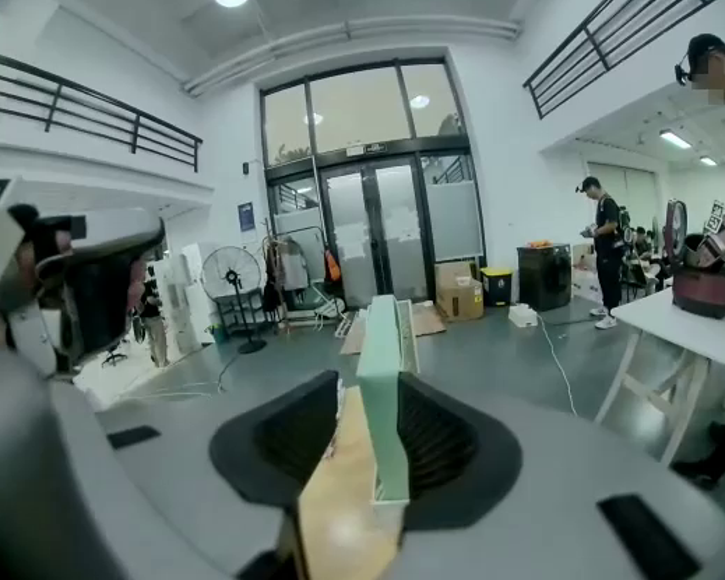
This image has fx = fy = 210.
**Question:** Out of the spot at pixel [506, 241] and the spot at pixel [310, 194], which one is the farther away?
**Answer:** the spot at pixel [310, 194]

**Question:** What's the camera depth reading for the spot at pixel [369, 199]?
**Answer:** around 2.96 metres

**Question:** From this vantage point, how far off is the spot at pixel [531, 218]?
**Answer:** around 2.47 metres

